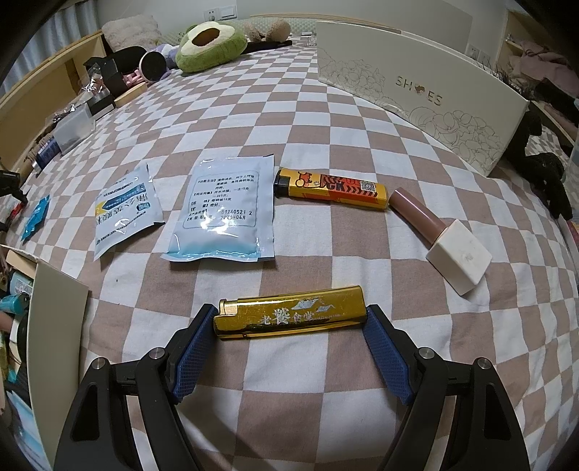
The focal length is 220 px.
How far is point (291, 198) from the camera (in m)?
0.152
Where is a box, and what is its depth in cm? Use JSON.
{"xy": [441, 90], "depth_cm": 16.0}
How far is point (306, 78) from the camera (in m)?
0.298
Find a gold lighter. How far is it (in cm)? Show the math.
Pixel: (300, 313)
Opposite edges: (287, 294), (291, 333)
Span in pixels = √((291 − 287)² + (333 − 294)²) = 39 px
Physical span ≈ 2.0 cm
Distance = focal length × physical span / span in pixels = 220 × 2.0 / 39 = 11.3 cm
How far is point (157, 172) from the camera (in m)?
0.175
